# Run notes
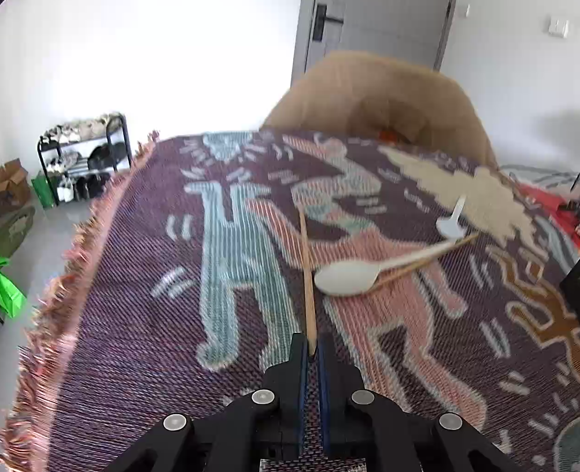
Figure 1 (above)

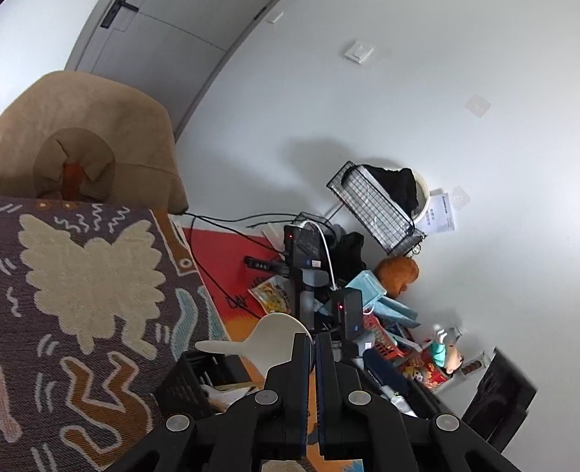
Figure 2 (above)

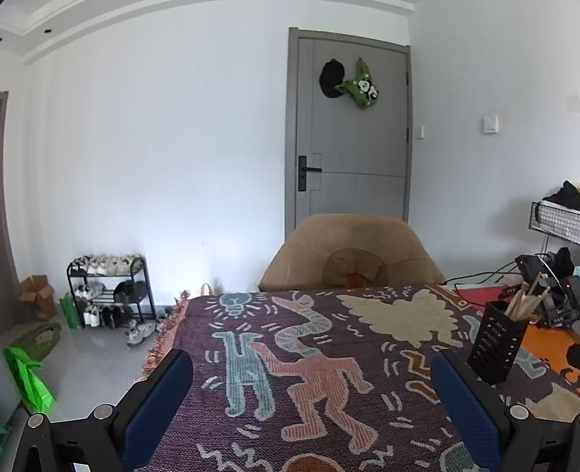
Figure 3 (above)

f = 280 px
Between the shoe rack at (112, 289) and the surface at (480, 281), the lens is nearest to the surface at (480, 281).
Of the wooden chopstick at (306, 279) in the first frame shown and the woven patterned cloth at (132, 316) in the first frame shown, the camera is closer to the woven patterned cloth.
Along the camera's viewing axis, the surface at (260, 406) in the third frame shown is 336 millimeters out.
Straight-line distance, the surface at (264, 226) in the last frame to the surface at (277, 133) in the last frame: 625 millimeters.
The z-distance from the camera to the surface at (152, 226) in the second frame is 507 millimeters.
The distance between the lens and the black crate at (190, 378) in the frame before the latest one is 228 millimeters.
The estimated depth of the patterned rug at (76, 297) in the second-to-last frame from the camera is 305 millimeters.
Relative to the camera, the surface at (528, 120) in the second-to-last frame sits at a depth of 530 millimeters.
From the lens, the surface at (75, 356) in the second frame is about 250 millimeters away.
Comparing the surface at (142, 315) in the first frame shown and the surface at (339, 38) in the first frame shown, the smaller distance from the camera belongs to the surface at (142, 315) in the first frame shown.
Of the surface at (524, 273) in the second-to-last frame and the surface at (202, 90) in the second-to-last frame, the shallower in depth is the surface at (524, 273) in the second-to-last frame.
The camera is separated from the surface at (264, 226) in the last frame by 1905 millimeters.
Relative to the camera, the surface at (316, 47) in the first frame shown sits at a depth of 1325 millimeters.
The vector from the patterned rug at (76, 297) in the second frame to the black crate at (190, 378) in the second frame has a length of 223 millimeters.
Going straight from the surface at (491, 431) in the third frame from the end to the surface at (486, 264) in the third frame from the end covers 183 millimeters.
